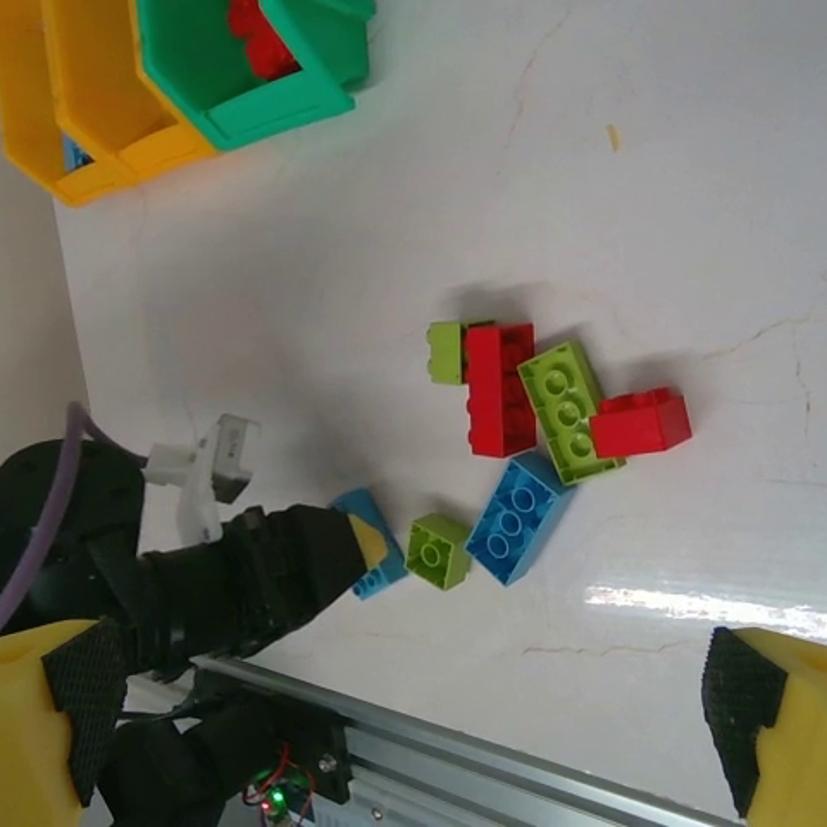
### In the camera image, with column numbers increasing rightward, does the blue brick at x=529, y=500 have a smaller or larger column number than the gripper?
larger

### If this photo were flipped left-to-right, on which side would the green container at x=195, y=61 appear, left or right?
right

